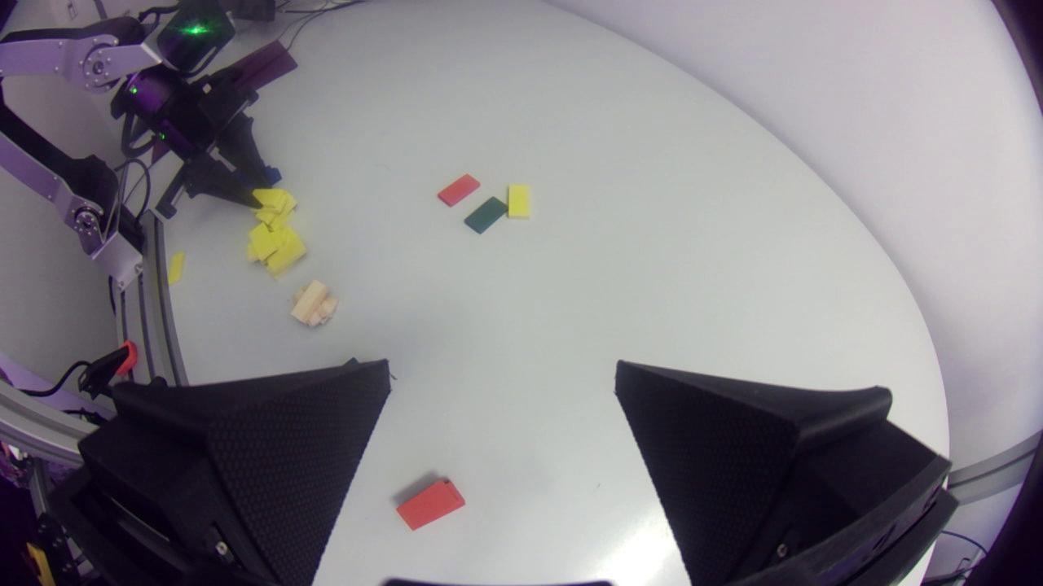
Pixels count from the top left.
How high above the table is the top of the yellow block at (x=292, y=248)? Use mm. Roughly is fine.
17 mm

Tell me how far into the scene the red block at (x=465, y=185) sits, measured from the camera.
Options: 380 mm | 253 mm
380 mm

